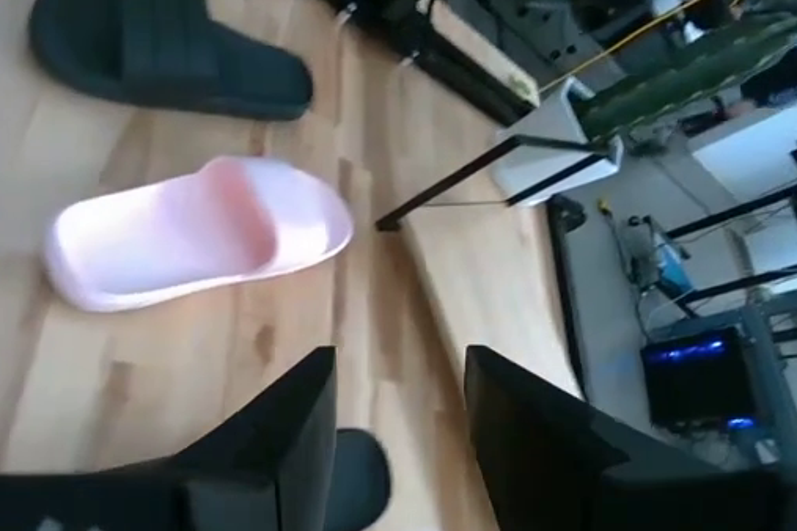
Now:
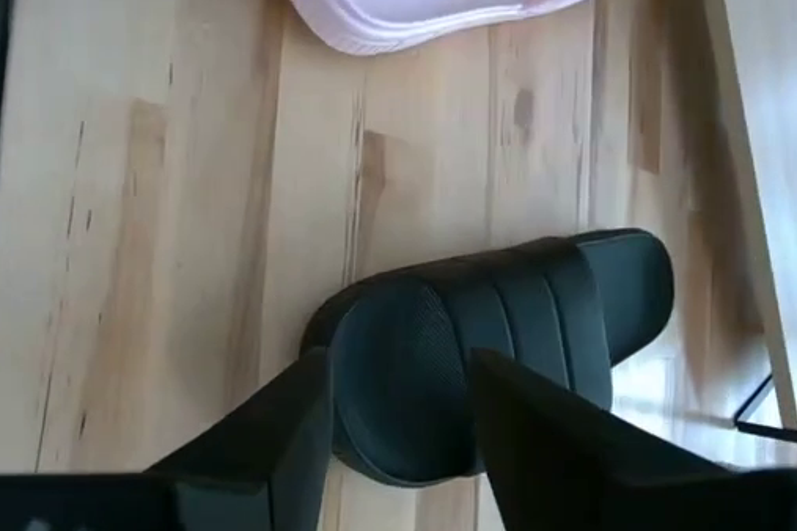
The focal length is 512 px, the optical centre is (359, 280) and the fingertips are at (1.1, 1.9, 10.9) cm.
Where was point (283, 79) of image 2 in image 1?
[45, 331]
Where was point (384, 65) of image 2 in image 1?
[136, 317]
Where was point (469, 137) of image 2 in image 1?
[209, 362]
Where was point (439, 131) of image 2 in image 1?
[181, 358]
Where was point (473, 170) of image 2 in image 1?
[212, 385]
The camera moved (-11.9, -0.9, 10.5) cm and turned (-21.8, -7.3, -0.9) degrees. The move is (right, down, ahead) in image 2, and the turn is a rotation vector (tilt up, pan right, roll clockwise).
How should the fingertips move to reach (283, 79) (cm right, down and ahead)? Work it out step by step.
In image 1: (45, 331)
Lens distortion: small
Without the rotation = (45, 331) rotated by (21.8, 7.3, 0.9) degrees = (121, 131)
Shift in x = 121 - 283 = -162 px
Pixels from centre = 121 - 359 = -238 px
Depth = (focal length × move right - pixels from centre × move ahead) / shift = (512 × (-11.9) - (-238) × 10.5) / (-162) = (-6092.8 - (-2499)) / (-162) = -3593.8 / (-162) = 22.2 cm
Right of the camera = (x - centre x) × depth / focal length = (283 - 359) × 22.2 / 512 = -3.3 cm
Down from the camera = (y - centre y) × depth / focal length = (79 - 280) × 22.2 / 512 = -8.7 cm
From the fingertips = (right, down, depth) - fingertips = (-3.3, -8.7, 22.2) - (1.1, 1.9, 10.9) = (-4.4, -10.6, 11.3) cm
Between the fingers? no
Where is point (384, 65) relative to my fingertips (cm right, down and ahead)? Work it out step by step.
In image 1: (136, 317)
Lens distortion: small
Without the rotation = (136, 317) rotated by (21.8, 7.3, 0.9) degrees = (203, 117)
Shift in x = 203 - 384 = -181 px
Pixels from centre = 203 - 359 = -156 px
Depth = (focal length × move right - pixels from centre × move ahead) / shift = (512 × (-11.9) - (-156) × 10.5) / (-181) = (-6092.8 - (-1638)) / (-181) = -4454.8 / (-181) = 24.6 cm
Right of the camera = (x - centre x) × depth / focal length = (384 - 359) × 24.6 / 512 = 1.2 cm
Down from the camera = (y - centre y) × depth / focal length = (65 - 280) × 24.6 / 512 = -10.3 cm
From the fingertips = (right, down, depth) - fingertips = (1.2, -10.3, 24.6) - (1.1, 1.9, 10.9) = (0.1, -12.2, 13.7) cm
Between the fingers? no
